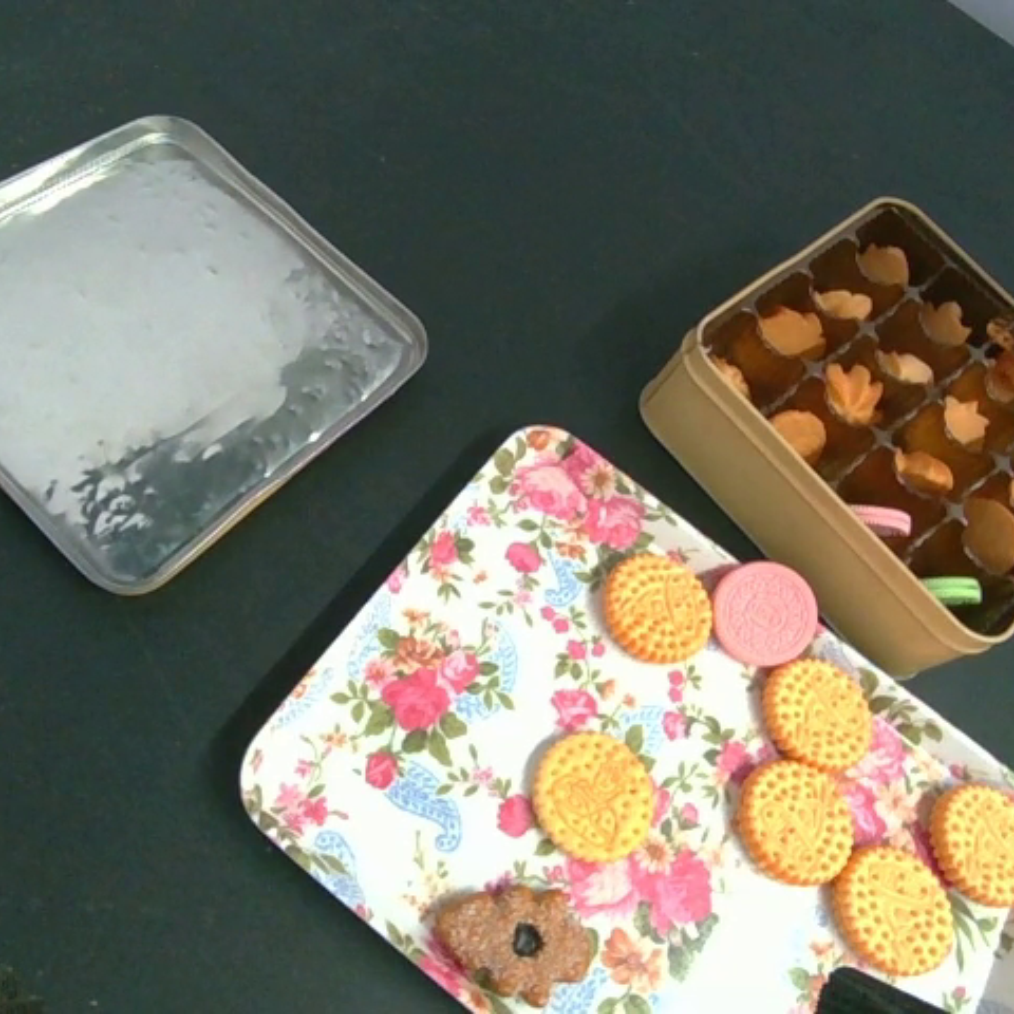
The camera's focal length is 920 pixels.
[INFO] the floral tray camera distance (centimeters): 36.8
[INFO] the pink cookie at (763,601) aperture needed (centimeters): 4.5
[INFO] estimated depth of the pink cookie at (763,601) (centimeters): 39.4
[INFO] range to the orange swirl cookie at (795,822) (centimeters): 35.8
